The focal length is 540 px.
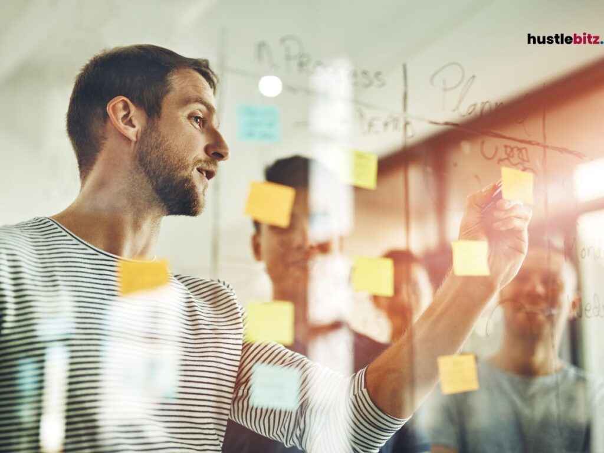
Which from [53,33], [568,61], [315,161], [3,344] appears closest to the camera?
[3,344]

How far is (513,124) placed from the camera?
55.0 inches

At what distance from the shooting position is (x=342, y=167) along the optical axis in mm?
1251

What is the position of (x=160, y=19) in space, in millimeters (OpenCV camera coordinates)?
(-283, -413, 1081)

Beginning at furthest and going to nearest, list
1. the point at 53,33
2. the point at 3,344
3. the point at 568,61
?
1. the point at 568,61
2. the point at 53,33
3. the point at 3,344

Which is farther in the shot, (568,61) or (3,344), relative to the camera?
(568,61)

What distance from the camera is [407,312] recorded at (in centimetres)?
126

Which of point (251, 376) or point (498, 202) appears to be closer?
point (251, 376)

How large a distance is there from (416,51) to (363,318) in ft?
2.20

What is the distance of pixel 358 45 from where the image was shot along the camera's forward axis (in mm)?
1290

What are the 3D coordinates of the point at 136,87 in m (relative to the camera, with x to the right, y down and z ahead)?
(-0.31, -0.26, 1.00)

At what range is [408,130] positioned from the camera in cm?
132

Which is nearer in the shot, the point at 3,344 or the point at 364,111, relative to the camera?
the point at 3,344

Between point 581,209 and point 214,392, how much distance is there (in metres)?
1.07

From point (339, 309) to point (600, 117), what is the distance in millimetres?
893

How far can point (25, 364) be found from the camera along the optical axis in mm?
870

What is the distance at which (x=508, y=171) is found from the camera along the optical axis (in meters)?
1.36

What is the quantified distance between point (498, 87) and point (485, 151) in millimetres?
173

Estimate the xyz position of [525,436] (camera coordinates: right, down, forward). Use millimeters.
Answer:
(555, 522, 1342)

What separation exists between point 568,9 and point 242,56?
2.99ft

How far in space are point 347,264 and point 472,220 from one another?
0.32m

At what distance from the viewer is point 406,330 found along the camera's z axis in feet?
3.96

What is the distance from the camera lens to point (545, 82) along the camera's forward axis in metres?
1.42
